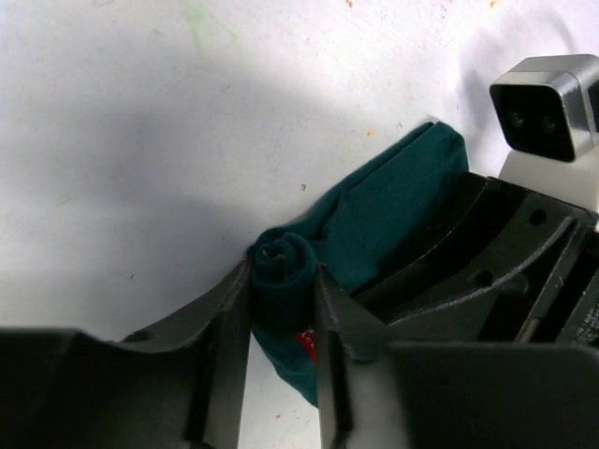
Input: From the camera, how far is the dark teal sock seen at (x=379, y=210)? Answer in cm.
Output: 18.5 centimetres.
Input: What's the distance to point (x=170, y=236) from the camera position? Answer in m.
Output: 0.129 metres.
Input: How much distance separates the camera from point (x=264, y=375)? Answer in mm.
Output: 180 millimetres.
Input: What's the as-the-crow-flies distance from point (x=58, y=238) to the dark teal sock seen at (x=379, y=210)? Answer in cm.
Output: 13.7 centimetres.
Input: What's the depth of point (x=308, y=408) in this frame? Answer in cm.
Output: 21.2 centimetres.
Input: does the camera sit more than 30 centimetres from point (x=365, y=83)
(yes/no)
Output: No.
